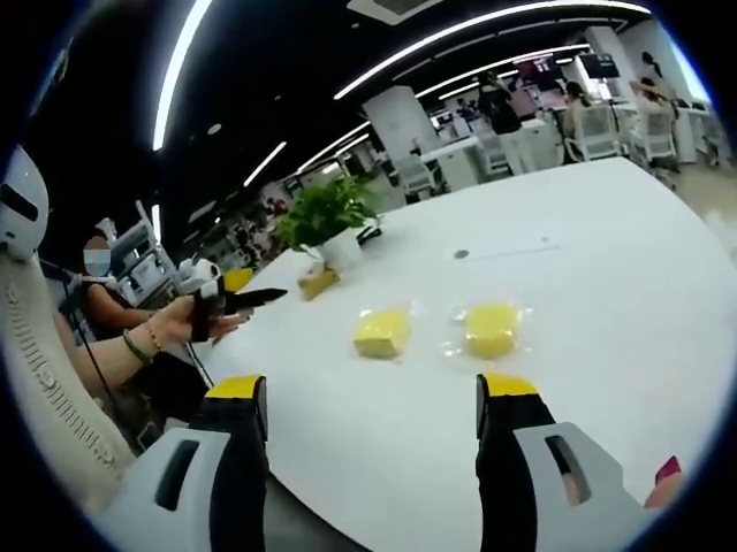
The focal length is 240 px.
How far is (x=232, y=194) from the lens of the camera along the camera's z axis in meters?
5.03

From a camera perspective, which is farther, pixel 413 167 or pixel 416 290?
pixel 413 167

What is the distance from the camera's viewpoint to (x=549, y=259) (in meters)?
0.38

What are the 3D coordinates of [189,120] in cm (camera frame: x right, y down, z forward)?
(-234.1, -197.0, 201.9)

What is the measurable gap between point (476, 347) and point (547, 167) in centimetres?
299.3

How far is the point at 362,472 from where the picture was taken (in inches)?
9.29

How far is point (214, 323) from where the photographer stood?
35.0 cm

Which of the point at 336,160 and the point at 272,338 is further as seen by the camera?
the point at 336,160

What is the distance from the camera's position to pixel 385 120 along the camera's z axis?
16.258 ft

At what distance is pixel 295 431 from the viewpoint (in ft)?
1.12

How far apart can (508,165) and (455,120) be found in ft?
10.59

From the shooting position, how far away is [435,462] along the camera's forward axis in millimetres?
210

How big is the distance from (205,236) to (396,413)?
243.56 inches

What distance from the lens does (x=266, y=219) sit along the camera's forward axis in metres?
5.48

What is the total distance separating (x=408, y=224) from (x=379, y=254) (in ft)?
0.72

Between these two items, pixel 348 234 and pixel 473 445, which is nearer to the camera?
pixel 473 445

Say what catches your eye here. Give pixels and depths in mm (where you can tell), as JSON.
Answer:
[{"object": "potted plant", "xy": [328, 219], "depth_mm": 782}, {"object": "small round port", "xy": [461, 254], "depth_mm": 577}, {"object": "seated person", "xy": [115, 334]}, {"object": "white table", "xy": [600, 345]}, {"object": "squarer block", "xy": [384, 331], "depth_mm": 414}, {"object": "small gold box", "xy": [317, 278], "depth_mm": 797}]

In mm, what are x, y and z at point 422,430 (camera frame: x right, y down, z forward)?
(66, 203, 259)
